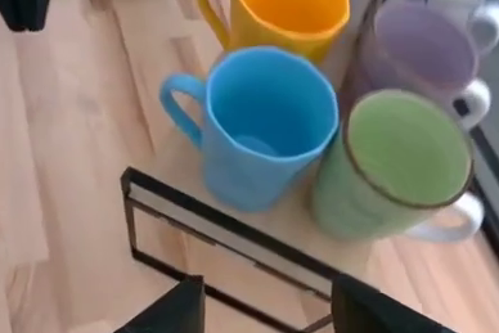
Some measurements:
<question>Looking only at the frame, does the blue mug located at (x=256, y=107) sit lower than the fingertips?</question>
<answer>no</answer>
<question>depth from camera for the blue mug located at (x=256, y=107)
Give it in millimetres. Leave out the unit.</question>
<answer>314</answer>
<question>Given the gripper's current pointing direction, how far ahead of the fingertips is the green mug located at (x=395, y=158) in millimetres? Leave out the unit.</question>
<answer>204</answer>
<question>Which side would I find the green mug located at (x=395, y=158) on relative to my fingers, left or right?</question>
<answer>right</answer>
